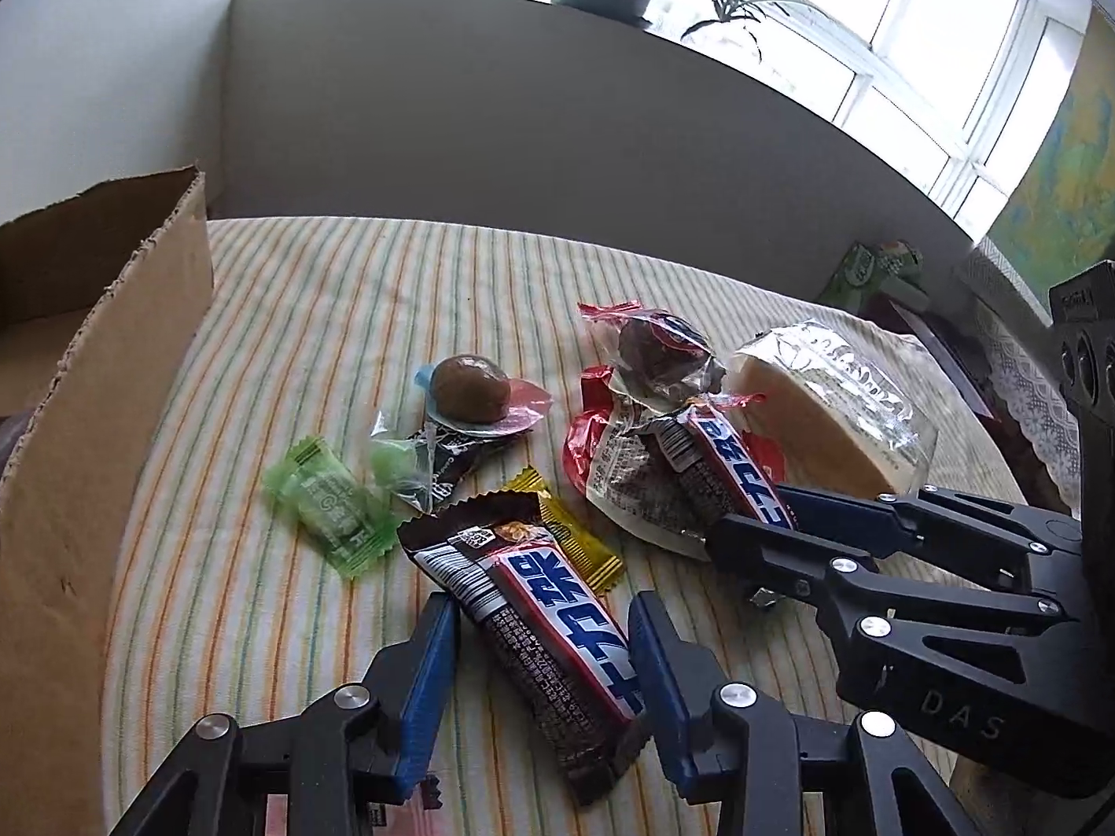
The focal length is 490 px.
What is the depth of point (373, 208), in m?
0.59
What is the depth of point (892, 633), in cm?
7.5
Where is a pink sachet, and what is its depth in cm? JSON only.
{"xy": [412, 823], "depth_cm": 8.7}
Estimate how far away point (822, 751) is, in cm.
6.2
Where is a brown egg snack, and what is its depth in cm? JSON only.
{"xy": [471, 388], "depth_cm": 15.4}
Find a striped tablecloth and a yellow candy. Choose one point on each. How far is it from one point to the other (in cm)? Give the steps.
Striped tablecloth: at (365, 289), depth ≈ 20.0 cm
Yellow candy: at (577, 540), depth ≈ 14.4 cm
Offset across the image ≈ 14.1 cm
Depth offset = 20.0 - 14.4 = 5.6 cm
Total distance = √(offset across the image² + depth offset²) = √(14.1² + 5.6²) = 15.2 cm
